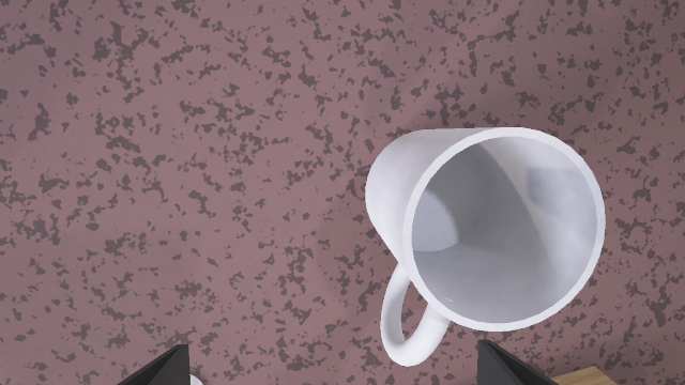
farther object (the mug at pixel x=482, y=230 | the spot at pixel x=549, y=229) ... The mug at pixel x=482, y=230
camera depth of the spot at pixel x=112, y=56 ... 21 cm
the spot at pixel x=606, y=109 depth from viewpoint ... 23 cm
